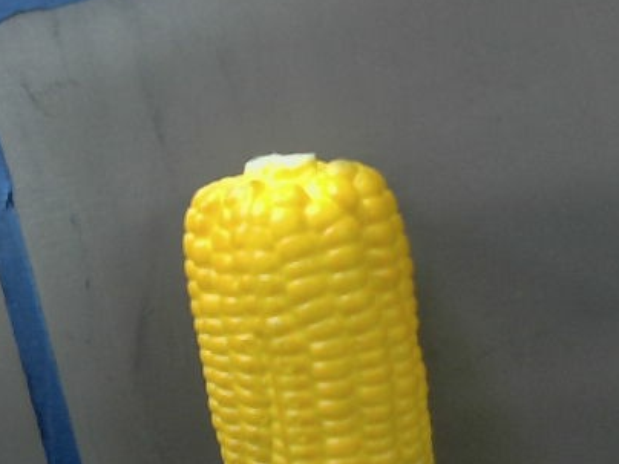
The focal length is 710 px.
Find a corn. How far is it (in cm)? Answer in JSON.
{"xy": [299, 270], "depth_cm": 14.2}
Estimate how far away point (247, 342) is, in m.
0.147
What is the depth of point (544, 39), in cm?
17.3
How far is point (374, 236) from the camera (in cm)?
14.6
